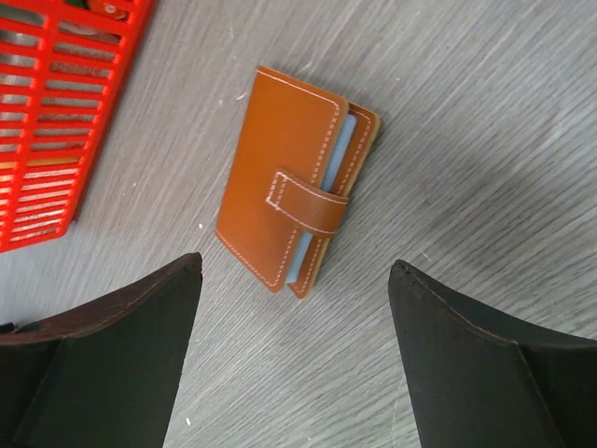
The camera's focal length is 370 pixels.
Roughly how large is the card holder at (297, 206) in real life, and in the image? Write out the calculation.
Real span ≈ 10.1 cm
Opposite edges: (250, 269), (321, 89)
Span in pixels = √((321 − 250)² + (269 − 89)²) = 193 px
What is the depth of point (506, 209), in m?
0.143
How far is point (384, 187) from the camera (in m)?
0.173
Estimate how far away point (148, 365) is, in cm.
10.0
